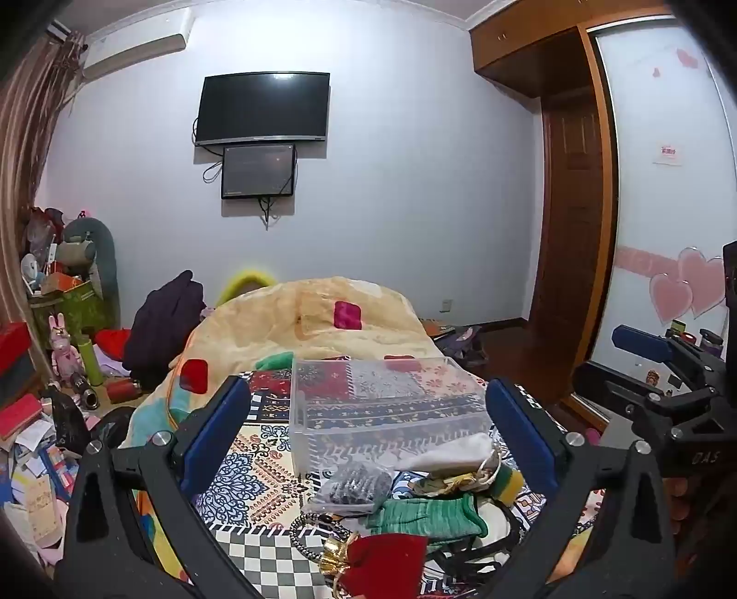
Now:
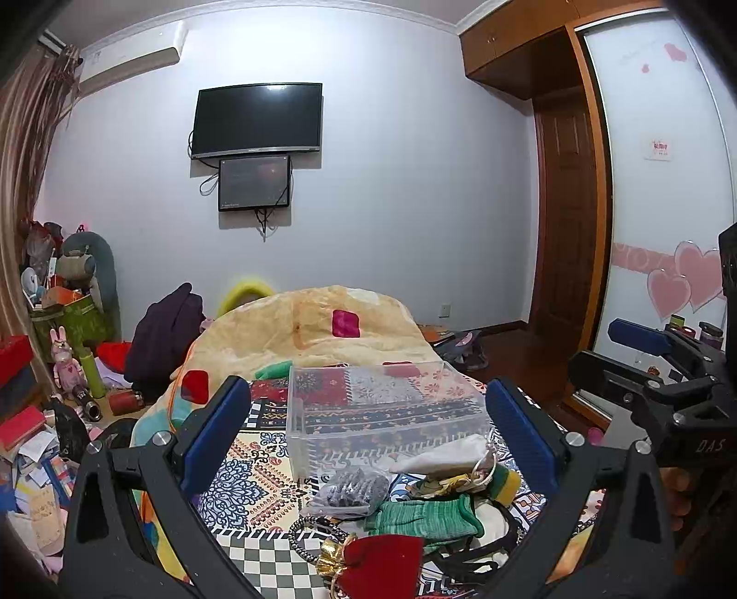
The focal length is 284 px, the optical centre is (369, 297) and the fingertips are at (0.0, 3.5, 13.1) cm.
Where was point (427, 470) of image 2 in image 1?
[431, 468]
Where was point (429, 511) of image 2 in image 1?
[433, 509]
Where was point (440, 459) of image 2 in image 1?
[445, 457]
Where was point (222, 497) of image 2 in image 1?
[222, 492]
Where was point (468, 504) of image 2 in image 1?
[471, 503]
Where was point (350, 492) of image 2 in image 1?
[353, 489]
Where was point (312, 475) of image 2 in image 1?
[314, 470]
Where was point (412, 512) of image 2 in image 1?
[416, 510]
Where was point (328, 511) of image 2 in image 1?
[330, 508]
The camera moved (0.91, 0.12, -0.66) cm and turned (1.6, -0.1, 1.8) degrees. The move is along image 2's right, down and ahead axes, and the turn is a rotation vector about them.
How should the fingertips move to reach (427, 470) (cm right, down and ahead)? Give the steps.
In image 1: (431, 468)
Lens distortion: too large to triangulate
Depth by eye ≈ 22.2 cm
Right of the camera ≈ 5.3 cm
Down from the camera ≈ 15.9 cm
Offset = (right, down, depth) - fingertips = (5.3, 15.9, 22.2) - (0.0, 3.5, 13.1) = (5.3, 12.4, 9.1) cm
Would closing now pinch that exact spot? no
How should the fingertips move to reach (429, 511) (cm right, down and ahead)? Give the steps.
In image 1: (433, 509)
Lens distortion: too large to triangulate
Depth by eye ≈ 19.9 cm
Right of the camera ≈ 5.5 cm
Down from the camera ≈ 19.4 cm
Offset = (right, down, depth) - fingertips = (5.5, 19.4, 19.9) - (0.0, 3.5, 13.1) = (5.5, 15.9, 6.8) cm
Would closing now pinch that exact spot? no
